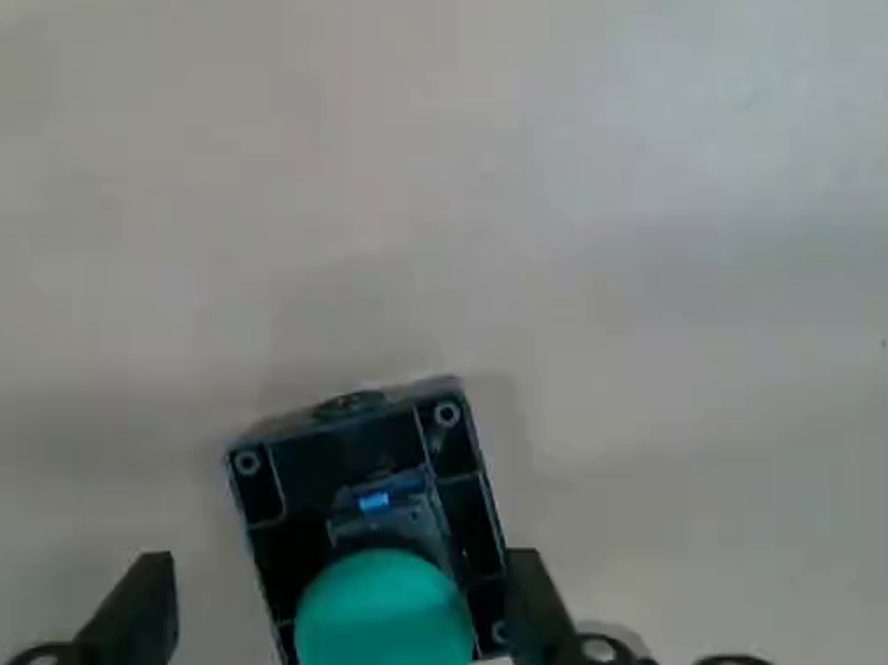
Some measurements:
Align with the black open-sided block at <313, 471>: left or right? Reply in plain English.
For alignment with the black open-sided block at <313, 471>, the direction of travel is left.
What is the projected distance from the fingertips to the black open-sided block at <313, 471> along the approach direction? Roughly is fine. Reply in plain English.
Depth-wise, along the approach, the black open-sided block at <313, 471> lies in front of the fingers by 4 centimetres.
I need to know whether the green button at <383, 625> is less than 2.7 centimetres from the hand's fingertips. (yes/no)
yes
